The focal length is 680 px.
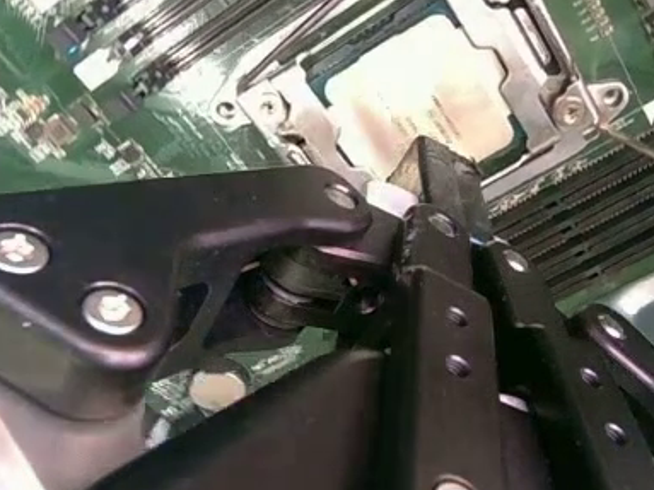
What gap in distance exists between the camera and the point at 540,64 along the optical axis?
177 millimetres

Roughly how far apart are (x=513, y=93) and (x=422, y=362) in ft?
0.399

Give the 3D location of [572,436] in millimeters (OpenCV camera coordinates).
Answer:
(30, 23, 81)

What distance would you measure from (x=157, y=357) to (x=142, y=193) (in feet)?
0.090

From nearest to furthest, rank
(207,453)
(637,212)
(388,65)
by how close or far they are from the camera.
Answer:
(207,453) → (388,65) → (637,212)

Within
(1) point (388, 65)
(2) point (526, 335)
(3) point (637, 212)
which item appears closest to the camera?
(2) point (526, 335)

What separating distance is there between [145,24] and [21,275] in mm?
128

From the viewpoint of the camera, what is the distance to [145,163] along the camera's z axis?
20.8 cm

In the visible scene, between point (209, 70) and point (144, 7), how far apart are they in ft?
0.077

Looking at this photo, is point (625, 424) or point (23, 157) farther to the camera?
point (23, 157)

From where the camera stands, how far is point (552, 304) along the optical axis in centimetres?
11.4

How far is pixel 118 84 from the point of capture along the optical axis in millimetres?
179

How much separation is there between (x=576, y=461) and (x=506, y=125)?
124 mm

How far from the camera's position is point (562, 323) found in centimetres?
11.8

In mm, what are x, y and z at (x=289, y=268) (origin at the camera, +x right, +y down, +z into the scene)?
(-6, 4, 109)

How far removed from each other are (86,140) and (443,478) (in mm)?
171

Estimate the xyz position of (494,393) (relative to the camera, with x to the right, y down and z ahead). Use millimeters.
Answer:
(20, 18, 81)

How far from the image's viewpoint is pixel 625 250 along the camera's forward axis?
0.692ft

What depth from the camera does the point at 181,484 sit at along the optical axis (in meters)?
0.062

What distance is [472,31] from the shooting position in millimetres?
173

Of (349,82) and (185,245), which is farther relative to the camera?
(349,82)

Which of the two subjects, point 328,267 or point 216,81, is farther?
point 216,81

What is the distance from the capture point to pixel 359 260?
0.112 metres
